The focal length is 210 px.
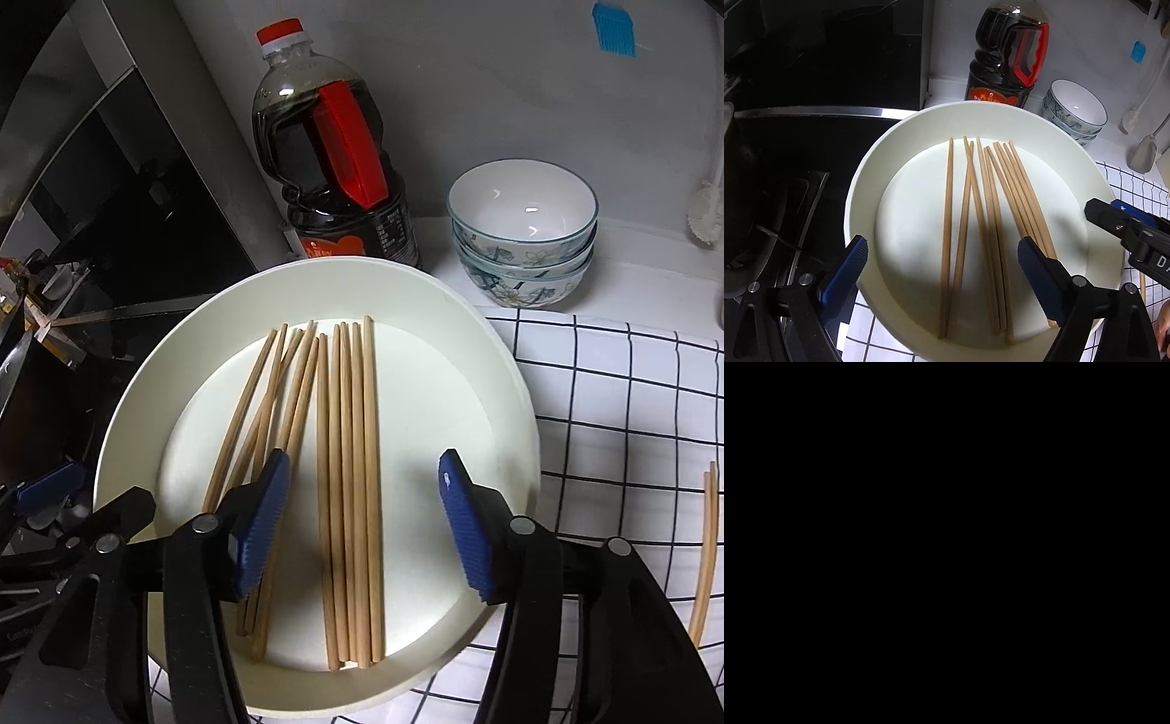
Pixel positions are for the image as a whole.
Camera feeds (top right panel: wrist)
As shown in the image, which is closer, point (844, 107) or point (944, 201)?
point (944, 201)

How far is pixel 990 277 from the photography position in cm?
18.5

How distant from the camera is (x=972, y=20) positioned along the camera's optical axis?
0.849 feet

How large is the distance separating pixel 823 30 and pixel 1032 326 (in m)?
0.46

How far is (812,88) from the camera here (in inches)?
11.54

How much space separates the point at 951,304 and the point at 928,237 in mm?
72

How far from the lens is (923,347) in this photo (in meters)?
0.11

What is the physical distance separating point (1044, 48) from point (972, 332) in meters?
0.33

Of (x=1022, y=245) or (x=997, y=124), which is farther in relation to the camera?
(x=997, y=124)

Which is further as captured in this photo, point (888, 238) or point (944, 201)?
point (944, 201)

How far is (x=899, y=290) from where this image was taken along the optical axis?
0.557 feet

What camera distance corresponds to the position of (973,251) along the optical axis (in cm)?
19.9

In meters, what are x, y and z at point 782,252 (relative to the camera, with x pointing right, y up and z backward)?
(-0.187, -0.081, -0.169)

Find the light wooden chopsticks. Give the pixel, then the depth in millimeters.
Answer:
[990, 226], 215 millimeters

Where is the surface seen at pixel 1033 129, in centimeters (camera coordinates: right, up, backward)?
(11.9, 7.0, -26.0)

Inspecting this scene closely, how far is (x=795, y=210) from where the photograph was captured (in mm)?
216

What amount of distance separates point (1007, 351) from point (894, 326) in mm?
110

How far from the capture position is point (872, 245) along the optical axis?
0.609ft
